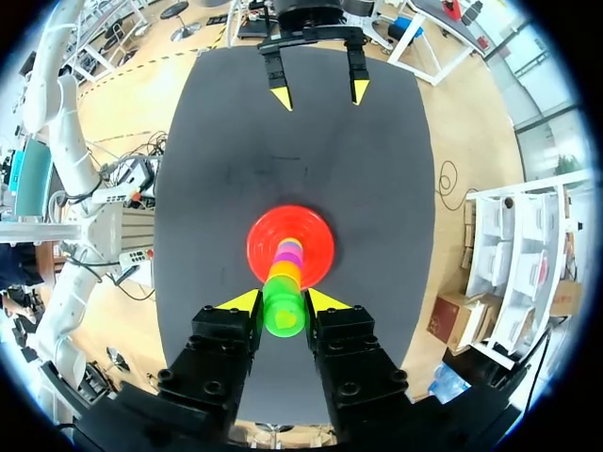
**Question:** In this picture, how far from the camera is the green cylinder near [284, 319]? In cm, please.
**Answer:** 10.3 cm

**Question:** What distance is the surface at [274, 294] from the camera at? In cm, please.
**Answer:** 11.1 cm

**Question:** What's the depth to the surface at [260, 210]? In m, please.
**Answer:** 0.398 m

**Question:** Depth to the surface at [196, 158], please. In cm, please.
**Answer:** 40.0 cm

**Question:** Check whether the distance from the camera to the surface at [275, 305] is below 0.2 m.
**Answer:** yes

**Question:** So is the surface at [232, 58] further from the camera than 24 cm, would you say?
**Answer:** yes

